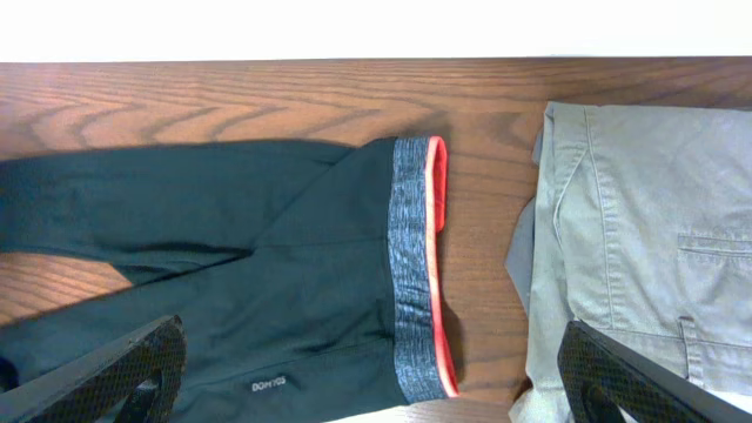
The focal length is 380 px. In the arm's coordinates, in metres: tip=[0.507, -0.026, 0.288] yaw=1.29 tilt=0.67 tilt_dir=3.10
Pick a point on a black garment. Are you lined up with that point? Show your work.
Black garment: pixel (254, 233)
Where the gripper would land, going straight down: (428, 310)
Offset right in the picture ≈ -0.193 m
Offset up in the picture ≈ 0.081 m
Picture right, in the arm's axes = (cos(yaw), sin(yaw)) = (cos(1.29), sin(1.29)) = (0.277, 0.961)
Picture up, in the arm's axes = (-sin(yaw), cos(yaw)) = (-0.961, 0.277)
Move = offset right * picture right + offset up * picture up = -0.193 * (0.277, 0.961) + 0.081 * (-0.961, 0.277) = (-0.131, -0.163) m
Goal = tip + move = (0.507, -0.026) + (-0.131, -0.163) = (0.376, -0.189) m
Length of the move = sqrt((-0.131)^2 + (-0.163)^2) = 0.209 m
Lined up (within 0.02 m)? 0.209 >= 0.02, so no
